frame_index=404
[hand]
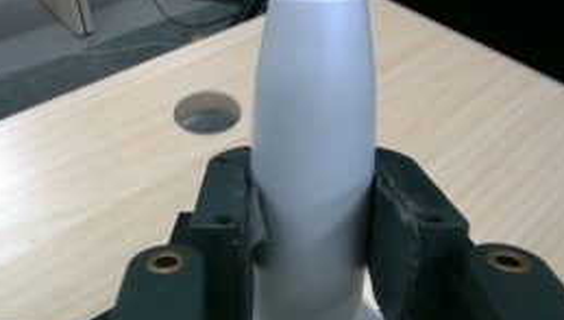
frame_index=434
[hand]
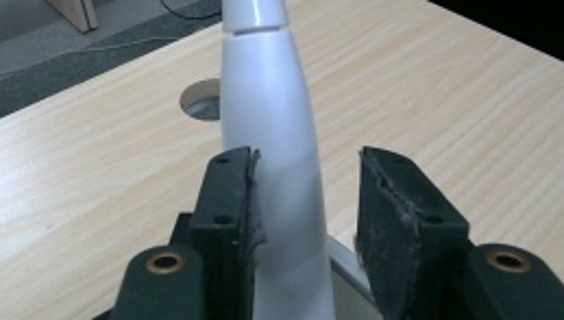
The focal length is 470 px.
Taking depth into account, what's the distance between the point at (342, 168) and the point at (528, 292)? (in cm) 24.4
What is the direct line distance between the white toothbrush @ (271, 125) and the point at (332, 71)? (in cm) 29.8
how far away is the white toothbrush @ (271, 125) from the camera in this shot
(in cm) 9.1
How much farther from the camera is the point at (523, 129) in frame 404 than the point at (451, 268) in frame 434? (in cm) 27.4
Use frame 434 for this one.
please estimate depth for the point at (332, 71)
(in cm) 37.9
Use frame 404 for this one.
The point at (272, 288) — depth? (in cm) 9.4
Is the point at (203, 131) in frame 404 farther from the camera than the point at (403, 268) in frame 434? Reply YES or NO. YES
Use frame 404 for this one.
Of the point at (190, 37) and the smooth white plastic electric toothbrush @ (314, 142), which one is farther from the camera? point at (190, 37)
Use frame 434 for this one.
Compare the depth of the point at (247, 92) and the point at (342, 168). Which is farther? point at (342, 168)
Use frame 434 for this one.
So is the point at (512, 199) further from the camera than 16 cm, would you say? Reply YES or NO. YES
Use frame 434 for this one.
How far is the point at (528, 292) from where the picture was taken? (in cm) 6.3
